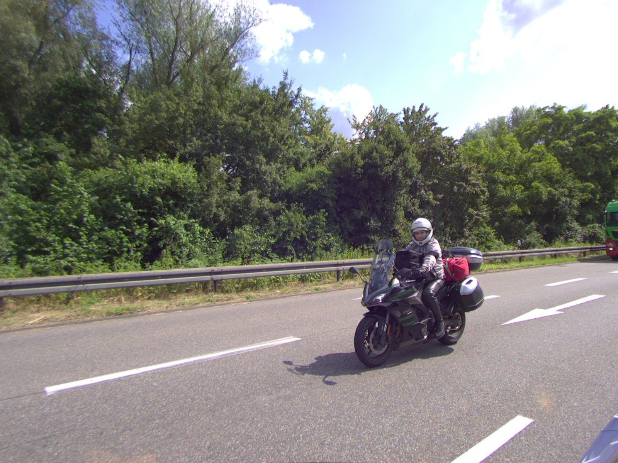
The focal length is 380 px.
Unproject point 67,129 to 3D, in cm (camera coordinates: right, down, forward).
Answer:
(-1286, -524, 2065)

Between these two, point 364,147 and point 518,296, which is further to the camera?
point 364,147

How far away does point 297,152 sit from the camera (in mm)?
22912

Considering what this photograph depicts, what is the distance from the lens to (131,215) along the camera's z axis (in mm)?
11978

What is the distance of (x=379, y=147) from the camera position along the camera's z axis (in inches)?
664

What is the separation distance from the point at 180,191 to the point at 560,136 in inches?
1457

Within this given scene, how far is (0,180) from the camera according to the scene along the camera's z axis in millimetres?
16015

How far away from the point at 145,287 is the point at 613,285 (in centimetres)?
1247

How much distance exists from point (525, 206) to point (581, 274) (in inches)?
660

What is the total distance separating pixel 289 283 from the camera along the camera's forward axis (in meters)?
11.5

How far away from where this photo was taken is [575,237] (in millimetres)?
30964

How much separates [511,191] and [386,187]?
47.8ft

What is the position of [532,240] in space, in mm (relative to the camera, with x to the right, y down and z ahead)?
(16180, 652, 27438)

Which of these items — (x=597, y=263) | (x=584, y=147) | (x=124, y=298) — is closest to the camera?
(x=124, y=298)

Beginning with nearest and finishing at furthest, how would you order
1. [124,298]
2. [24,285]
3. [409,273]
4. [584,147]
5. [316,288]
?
[409,273] < [24,285] < [124,298] < [316,288] < [584,147]

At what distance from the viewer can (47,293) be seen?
7326 mm

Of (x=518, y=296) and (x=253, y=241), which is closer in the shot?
(x=518, y=296)

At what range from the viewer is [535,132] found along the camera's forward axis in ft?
121

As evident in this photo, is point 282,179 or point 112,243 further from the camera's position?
point 282,179

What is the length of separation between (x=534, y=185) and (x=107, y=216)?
31811 mm

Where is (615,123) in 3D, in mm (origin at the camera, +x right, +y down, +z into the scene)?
(28776, -9788, 35229)

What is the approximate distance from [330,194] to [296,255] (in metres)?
2.92

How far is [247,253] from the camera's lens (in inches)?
542
